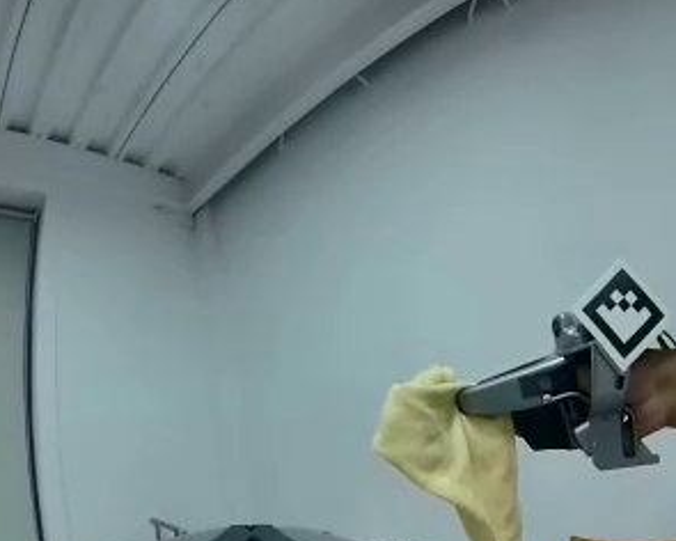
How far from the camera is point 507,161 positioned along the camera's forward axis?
56.55 inches

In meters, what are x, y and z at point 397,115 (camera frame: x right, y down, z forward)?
(0.314, -0.776, 1.773)

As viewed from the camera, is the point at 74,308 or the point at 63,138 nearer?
the point at 74,308

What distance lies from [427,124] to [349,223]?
0.60 m

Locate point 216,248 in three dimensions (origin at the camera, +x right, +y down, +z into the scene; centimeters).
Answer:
(-81.5, -17.0, 228.2)

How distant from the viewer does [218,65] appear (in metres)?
1.68

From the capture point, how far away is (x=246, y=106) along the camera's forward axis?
198.0cm

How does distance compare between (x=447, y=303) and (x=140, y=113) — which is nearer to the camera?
(x=447, y=303)

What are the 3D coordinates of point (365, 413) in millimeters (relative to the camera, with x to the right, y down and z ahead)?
(142, 629, 1471)

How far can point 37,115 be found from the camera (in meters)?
1.44

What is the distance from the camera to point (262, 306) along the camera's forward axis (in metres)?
1.95

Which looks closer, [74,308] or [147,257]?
[74,308]

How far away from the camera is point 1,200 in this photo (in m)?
1.40

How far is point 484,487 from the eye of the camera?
0.28 m

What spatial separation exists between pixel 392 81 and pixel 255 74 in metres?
0.72

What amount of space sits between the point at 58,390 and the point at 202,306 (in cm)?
109.3

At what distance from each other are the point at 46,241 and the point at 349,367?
1733mm

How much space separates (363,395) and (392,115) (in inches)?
54.11

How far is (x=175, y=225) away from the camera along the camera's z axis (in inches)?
89.14

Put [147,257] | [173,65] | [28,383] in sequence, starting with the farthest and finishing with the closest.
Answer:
[147,257] → [173,65] → [28,383]

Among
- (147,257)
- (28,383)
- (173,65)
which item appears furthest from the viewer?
(147,257)

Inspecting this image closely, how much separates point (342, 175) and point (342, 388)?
1089 millimetres

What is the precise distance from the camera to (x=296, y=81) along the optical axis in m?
1.85
